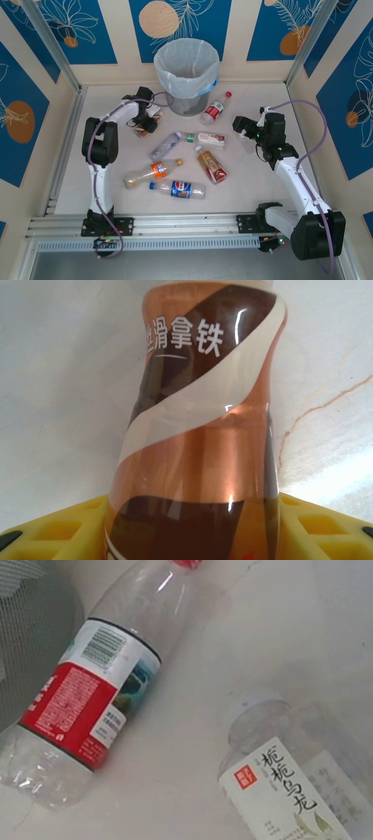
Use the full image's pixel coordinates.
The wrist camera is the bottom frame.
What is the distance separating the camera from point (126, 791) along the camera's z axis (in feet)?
1.075

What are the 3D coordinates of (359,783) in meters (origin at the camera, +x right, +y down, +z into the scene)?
(0.094, 0.046, 0.280)

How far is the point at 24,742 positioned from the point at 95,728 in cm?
4.7

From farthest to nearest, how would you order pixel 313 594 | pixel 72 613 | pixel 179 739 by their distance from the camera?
1. pixel 72 613
2. pixel 313 594
3. pixel 179 739

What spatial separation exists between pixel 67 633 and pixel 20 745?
120mm

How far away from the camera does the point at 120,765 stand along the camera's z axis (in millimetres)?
340

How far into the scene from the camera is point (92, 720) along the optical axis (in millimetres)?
312

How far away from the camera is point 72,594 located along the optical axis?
417 millimetres

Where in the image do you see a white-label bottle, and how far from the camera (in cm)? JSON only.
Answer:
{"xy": [304, 815], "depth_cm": 23.1}

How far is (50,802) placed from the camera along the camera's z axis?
1.021 feet

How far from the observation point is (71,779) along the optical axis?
0.311 meters

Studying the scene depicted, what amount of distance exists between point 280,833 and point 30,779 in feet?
0.522

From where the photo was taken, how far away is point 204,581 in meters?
0.401

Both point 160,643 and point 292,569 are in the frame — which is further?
point 292,569

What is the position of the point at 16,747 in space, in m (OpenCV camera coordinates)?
(-0.111, 0.031, 0.308)

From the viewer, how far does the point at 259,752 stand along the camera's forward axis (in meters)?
0.257

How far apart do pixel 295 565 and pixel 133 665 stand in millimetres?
144

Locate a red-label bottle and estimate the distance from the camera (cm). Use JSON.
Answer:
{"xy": [92, 679], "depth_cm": 31.6}

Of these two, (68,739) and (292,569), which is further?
(292,569)
